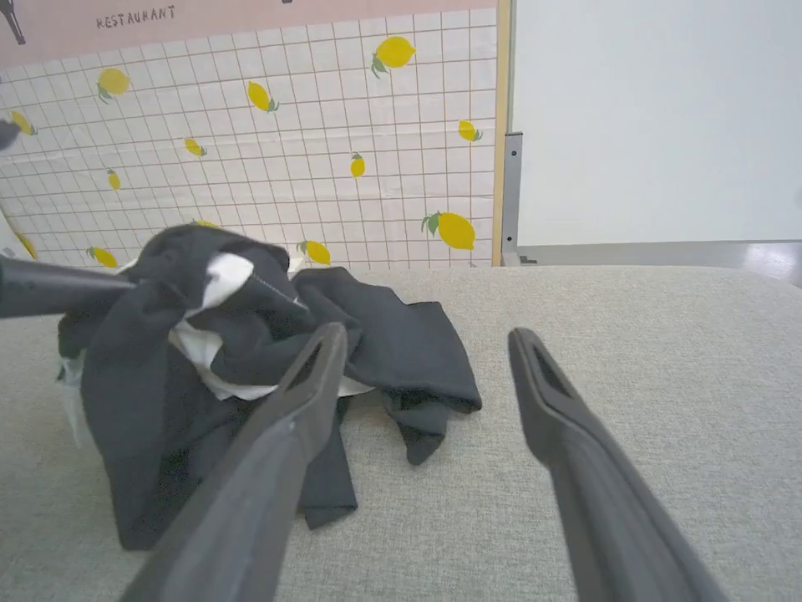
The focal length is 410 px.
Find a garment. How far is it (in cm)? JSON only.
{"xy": [250, 299], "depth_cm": 22.3}
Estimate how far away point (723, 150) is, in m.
0.952
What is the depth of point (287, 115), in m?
0.850
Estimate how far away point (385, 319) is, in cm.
28.0
